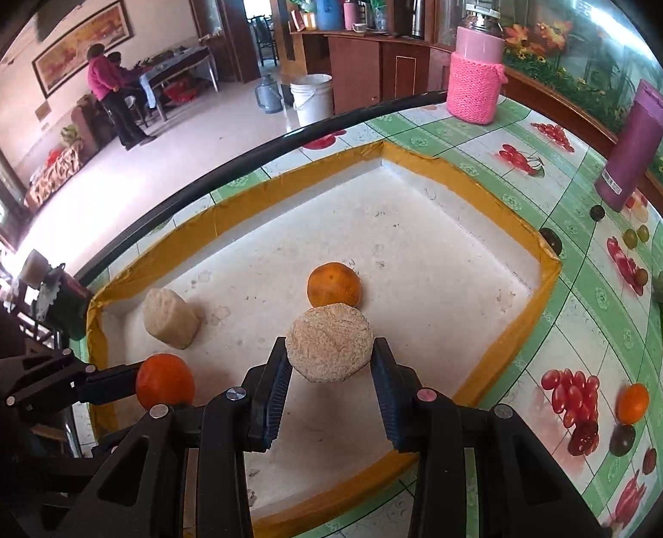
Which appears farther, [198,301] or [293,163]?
[293,163]

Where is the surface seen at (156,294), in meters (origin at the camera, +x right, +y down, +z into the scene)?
(-0.113, 0.015, 0.142)

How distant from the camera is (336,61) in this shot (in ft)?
3.96

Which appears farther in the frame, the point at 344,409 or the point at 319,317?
the point at 344,409

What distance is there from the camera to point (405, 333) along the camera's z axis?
0.501ft

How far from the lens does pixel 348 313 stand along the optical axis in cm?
10.9

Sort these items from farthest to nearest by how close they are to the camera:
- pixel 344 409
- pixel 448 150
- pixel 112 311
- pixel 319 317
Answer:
pixel 448 150 → pixel 112 311 → pixel 344 409 → pixel 319 317

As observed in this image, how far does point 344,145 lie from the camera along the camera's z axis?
268mm

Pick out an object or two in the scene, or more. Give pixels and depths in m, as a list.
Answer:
- pale rough chunk (329,343): 0.103 m
- worktop (548,347): 0.134 m
- lighter orange (334,285): 0.146 m

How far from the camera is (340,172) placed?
0.22 metres

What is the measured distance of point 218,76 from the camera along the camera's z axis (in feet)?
9.59

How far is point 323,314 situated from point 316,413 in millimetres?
66

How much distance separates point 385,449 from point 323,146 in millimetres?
281

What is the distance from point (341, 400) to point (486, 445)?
3.55 inches

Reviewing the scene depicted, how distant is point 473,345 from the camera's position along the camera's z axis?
0.469 feet

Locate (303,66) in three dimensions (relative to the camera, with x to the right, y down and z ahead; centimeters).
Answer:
(-20.7, -154.0, 155.4)

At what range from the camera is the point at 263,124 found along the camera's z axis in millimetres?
1875

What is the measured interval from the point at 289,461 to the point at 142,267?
0.17 metres
